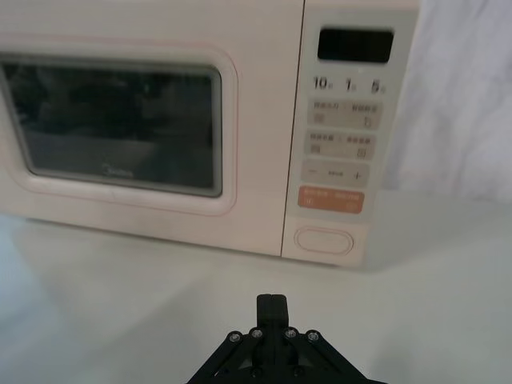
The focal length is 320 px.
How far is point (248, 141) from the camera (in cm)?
28.1
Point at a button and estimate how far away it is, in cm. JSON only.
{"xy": [322, 240], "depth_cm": 30.9}
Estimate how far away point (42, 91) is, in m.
0.297
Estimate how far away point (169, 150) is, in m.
0.305
